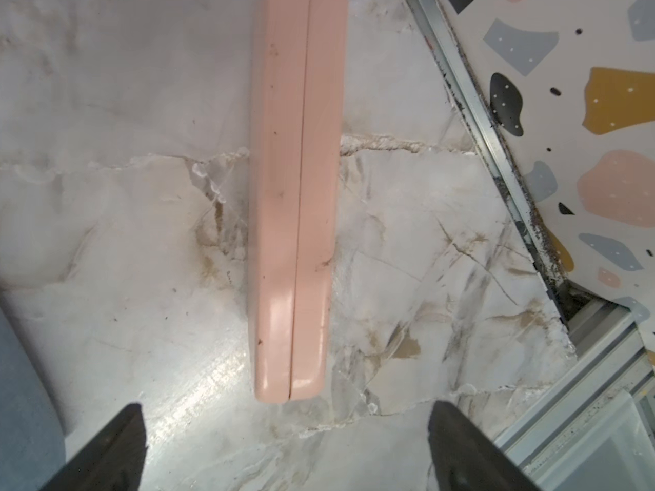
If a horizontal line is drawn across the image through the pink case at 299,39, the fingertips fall below it.
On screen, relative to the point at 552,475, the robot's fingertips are higher.
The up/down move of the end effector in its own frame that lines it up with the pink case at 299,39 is 0.09 m up.
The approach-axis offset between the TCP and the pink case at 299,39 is 0.07 m.
